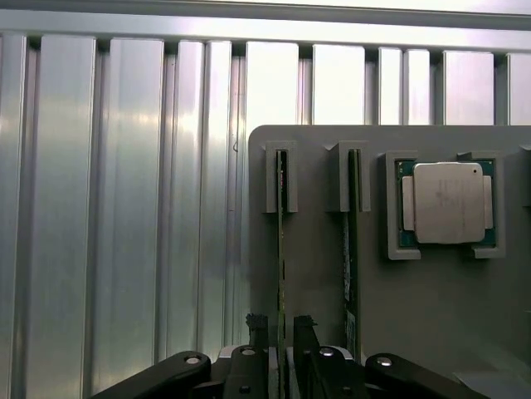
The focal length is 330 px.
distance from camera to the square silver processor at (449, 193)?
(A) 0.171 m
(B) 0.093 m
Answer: (A)
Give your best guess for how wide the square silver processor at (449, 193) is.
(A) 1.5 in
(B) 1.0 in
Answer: (A)
